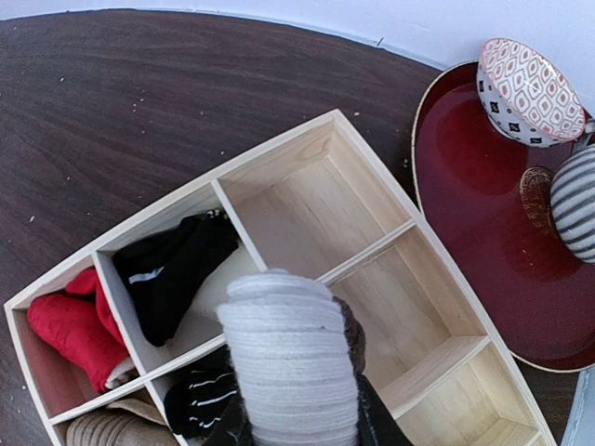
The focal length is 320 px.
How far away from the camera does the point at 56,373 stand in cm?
15.5

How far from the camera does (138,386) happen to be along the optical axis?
0.137m

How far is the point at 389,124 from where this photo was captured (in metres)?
0.254

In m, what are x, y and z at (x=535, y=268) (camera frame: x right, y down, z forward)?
(0.194, 0.040, 0.211)

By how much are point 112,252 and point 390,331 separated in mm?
186

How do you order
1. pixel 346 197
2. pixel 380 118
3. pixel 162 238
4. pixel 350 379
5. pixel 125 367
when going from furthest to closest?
pixel 380 118 → pixel 346 197 → pixel 162 238 → pixel 125 367 → pixel 350 379

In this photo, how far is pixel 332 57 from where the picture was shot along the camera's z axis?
28.1 centimetres

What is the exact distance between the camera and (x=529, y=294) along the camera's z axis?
0.204 meters

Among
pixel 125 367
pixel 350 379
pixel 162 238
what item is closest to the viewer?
pixel 350 379

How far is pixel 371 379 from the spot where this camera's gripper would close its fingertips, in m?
0.114

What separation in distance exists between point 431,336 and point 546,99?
258 mm

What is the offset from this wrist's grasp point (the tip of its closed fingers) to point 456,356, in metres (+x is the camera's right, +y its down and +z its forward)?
(0.087, 0.023, 0.062)

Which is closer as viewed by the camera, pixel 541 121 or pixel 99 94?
pixel 541 121

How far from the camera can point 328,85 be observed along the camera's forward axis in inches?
10.50

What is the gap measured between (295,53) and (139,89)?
15.8 centimetres

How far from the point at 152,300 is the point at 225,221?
65 mm

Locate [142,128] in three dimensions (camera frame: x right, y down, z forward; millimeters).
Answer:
(-141, -82, 249)

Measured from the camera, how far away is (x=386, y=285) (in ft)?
0.672

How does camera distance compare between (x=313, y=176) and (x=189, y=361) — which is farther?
(x=313, y=176)

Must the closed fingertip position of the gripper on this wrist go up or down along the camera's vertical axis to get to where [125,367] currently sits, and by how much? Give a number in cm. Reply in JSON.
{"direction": "down", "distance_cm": 2.7}

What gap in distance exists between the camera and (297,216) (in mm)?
221

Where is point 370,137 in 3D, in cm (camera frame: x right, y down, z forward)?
(5.6, -6.8, 24.8)

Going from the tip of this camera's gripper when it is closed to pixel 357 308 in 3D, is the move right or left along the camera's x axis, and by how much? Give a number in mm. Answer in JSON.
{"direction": "right", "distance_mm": 35}

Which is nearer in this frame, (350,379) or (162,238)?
(350,379)

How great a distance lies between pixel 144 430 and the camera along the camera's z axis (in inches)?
5.32

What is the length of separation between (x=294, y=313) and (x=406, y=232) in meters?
0.127

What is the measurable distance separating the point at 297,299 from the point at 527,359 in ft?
0.746
